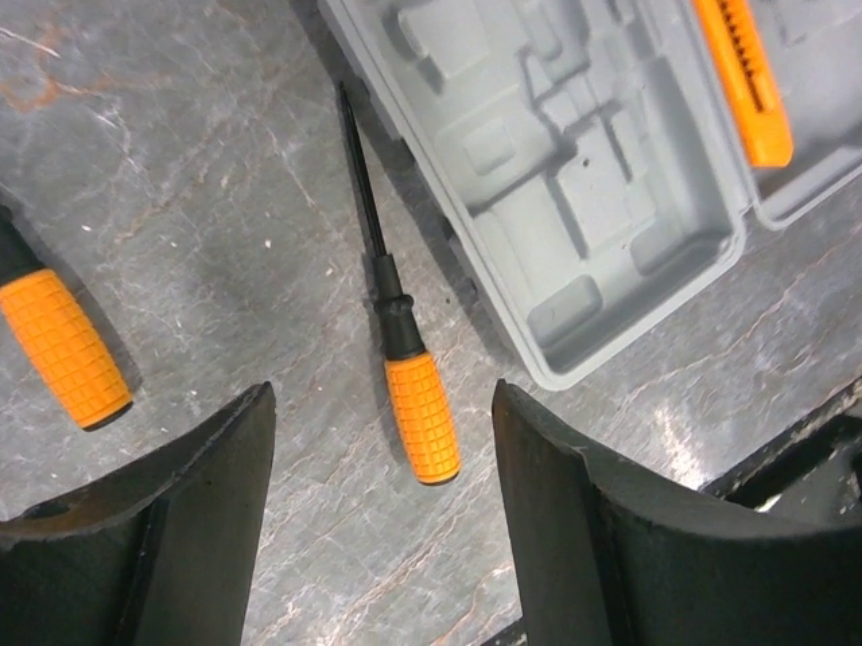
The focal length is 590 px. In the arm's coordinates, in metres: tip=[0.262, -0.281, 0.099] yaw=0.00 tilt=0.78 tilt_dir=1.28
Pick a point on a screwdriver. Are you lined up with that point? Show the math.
Screwdriver: at (419, 404)
Going straight down, the gripper lands at: (324, 341)
Gap right in the image ~ 0.034 m
Gap up in the image ~ -0.024 m
Image right, in the arm's axes = (cos(yaw), sin(yaw)) = (cos(0.00), sin(0.00)) = (1.000, 0.000)
Image up, in the arm's axes = (-sin(yaw), cos(yaw)) = (0.000, 1.000)
Move = gap right * image right + gap up * image up = 0.034 * (1.000, 0.000) + (-0.024) * (0.000, 1.000) = (0.034, -0.024) m
Goal = tip + move = (0.262, -0.281) + (0.034, -0.024) = (0.296, -0.305) m
Distance to move = sqrt(0.034**2 + (-0.024)**2) = 0.042 m
Lined up (within 0.02 m)? 0.042 >= 0.02, so no
